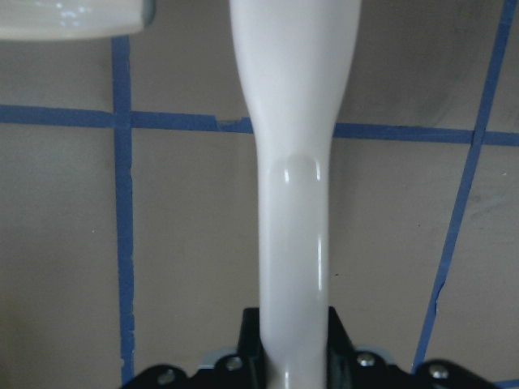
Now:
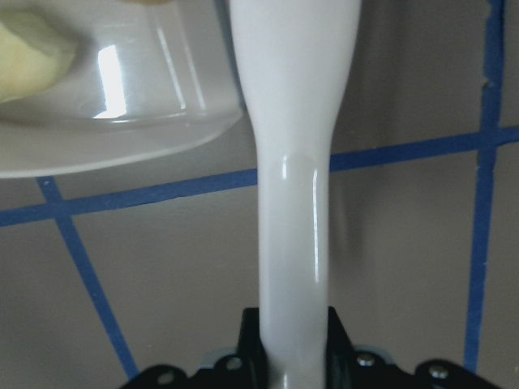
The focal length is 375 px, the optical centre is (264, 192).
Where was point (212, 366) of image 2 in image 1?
on the gripper
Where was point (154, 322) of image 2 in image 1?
out of view
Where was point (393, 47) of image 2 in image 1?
[51, 376]
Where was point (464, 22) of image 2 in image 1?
[100, 367]
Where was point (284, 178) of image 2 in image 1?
moved
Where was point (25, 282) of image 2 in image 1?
out of view
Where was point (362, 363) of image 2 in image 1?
on the gripper
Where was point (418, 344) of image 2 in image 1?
out of view
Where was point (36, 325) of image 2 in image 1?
out of view
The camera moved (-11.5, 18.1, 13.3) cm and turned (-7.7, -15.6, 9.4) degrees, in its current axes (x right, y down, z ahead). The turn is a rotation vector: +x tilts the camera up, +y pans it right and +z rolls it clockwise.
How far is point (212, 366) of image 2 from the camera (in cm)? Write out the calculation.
In image 1: it moves with the camera, so can't triangulate
Estimated depth ≈ 11.2 cm
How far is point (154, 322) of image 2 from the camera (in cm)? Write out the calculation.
In image 1: out of view, so can't triangulate
Estimated depth ≈ 25.5 cm
